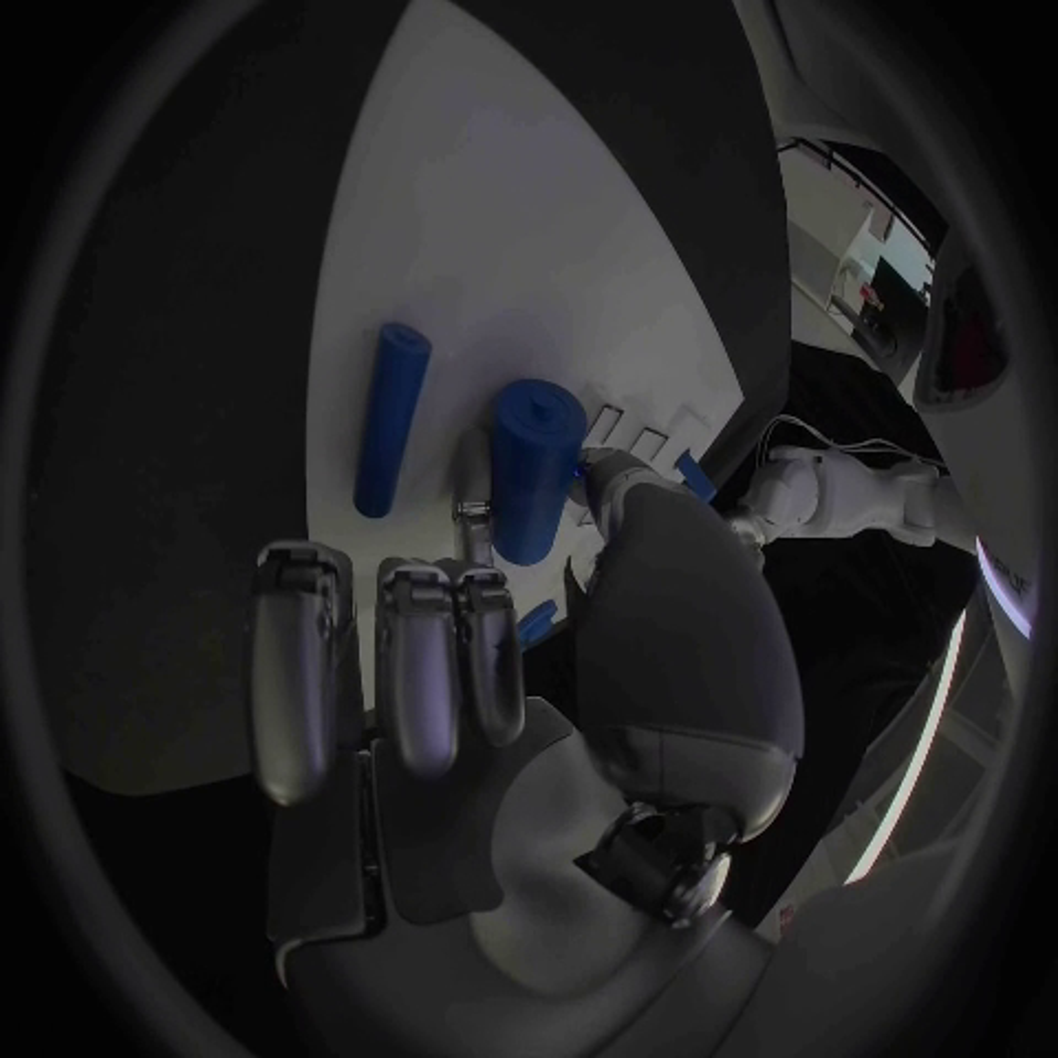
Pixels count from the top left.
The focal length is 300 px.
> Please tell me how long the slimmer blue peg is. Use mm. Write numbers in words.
forty-eight millimetres
